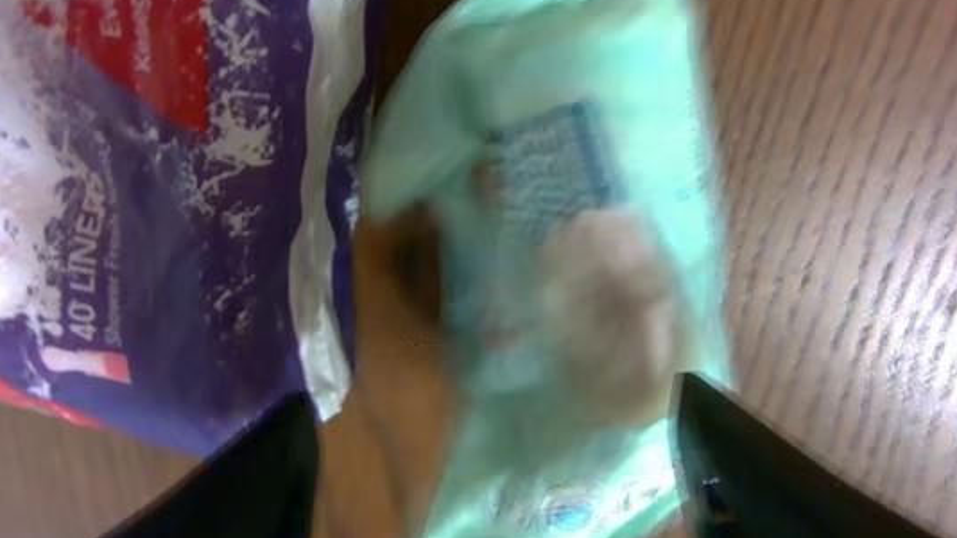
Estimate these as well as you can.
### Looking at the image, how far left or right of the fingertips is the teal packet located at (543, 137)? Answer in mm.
right by 13 millimetres

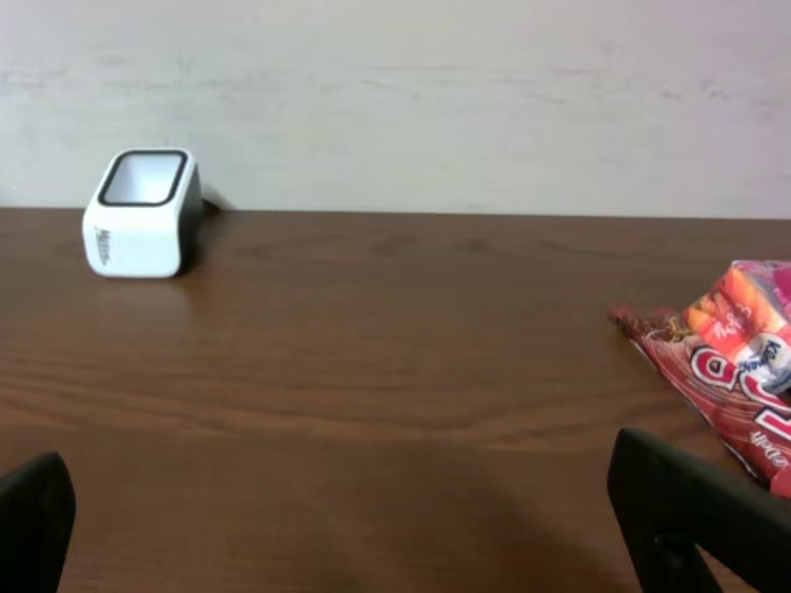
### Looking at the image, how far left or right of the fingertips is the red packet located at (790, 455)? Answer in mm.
right by 241 millimetres

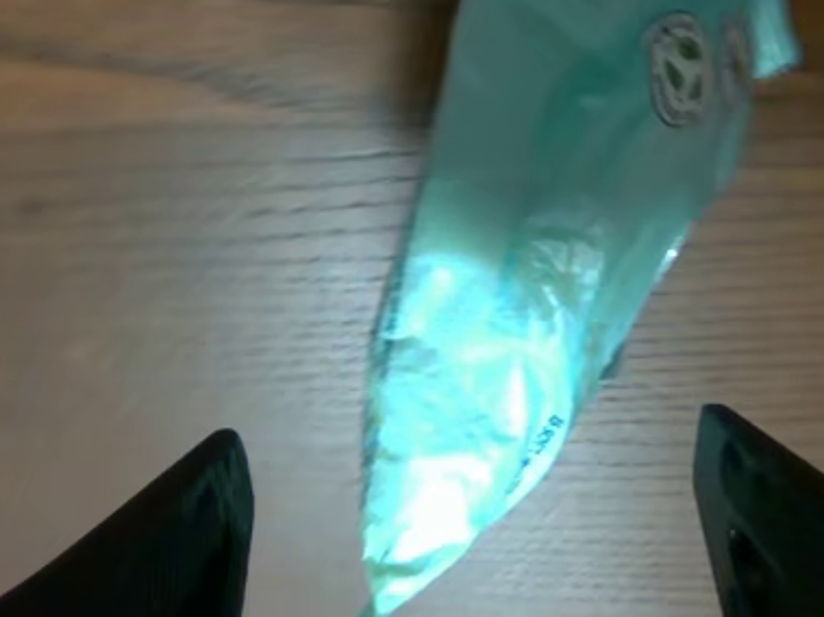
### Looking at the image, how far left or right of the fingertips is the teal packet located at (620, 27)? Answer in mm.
right by 22 millimetres

